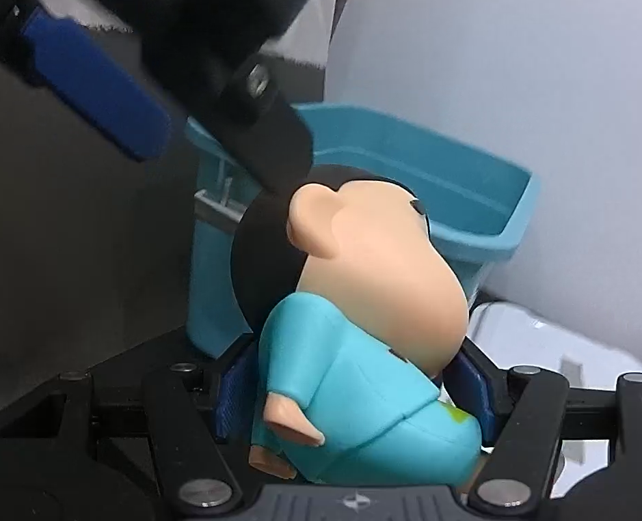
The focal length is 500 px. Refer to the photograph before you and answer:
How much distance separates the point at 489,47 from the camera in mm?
483

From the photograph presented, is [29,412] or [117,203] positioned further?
[117,203]

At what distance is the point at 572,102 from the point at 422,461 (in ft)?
1.548

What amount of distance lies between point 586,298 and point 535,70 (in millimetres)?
248

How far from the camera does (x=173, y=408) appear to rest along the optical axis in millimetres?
85

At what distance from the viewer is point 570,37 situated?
43.6 cm

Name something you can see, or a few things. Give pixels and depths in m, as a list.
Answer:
- cartoon figurine (364,343): 0.107 m

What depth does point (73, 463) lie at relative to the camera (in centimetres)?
6.3

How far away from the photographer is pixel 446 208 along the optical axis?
0.475m

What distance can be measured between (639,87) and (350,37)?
1.053ft

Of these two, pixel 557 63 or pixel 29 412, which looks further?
pixel 557 63

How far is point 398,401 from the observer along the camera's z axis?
0.099m

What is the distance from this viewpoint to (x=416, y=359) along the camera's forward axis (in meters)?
0.114

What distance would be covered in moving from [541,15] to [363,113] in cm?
21.0

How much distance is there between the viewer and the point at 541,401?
8.6cm

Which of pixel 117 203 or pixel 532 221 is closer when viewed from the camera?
pixel 117 203

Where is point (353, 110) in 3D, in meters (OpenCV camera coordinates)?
(0.030, -0.144, 0.487)

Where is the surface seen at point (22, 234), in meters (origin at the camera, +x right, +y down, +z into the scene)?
(-0.176, -0.013, 0.270)
